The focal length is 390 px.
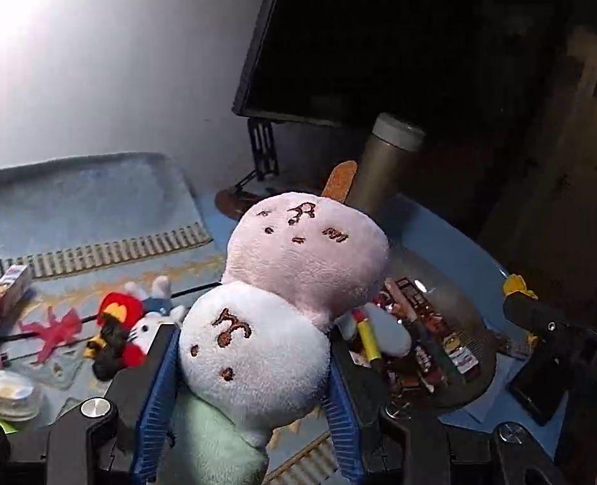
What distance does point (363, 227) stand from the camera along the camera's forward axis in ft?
0.37

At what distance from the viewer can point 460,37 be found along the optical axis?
0.60 m

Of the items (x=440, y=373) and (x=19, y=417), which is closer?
(x=19, y=417)

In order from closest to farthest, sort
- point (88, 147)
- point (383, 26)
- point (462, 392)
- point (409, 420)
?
point (409, 420), point (462, 392), point (88, 147), point (383, 26)

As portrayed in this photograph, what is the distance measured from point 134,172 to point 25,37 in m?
0.19

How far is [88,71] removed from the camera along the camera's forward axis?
0.33 metres

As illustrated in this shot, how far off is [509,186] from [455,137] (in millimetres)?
1145

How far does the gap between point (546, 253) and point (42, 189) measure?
3.58 metres

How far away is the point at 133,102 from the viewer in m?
0.39

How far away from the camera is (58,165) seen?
12.27 inches

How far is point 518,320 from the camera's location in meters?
0.21

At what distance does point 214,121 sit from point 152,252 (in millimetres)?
203

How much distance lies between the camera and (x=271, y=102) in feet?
1.31

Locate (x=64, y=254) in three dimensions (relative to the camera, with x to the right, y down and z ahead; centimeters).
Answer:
(-22.4, 1.3, 32.7)

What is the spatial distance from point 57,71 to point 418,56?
0.50 meters

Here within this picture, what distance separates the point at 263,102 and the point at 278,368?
0.35 meters

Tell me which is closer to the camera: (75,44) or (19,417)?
(19,417)

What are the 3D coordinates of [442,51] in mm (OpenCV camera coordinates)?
(259, -323, 582)

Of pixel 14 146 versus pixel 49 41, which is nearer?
pixel 49 41

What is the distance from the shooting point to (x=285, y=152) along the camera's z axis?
621 mm

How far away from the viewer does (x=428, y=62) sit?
1.858ft

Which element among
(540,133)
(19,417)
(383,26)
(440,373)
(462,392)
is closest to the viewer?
(19,417)

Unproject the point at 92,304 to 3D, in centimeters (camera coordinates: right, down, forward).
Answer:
(-17.9, 5.6, 30.5)
